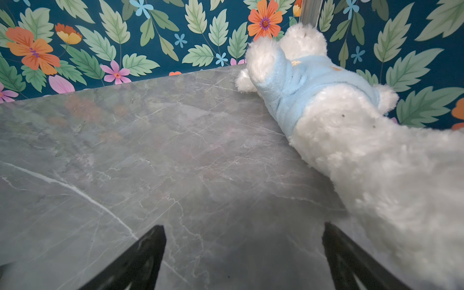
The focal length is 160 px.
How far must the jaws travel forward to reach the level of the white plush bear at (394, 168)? about 0.017 m
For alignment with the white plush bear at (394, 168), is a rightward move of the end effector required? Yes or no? yes
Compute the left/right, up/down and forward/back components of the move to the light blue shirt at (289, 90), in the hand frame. 0.048 m to the right; 0.059 m up; 0.100 m forward
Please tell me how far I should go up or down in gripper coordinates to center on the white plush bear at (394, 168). 0.032 m up
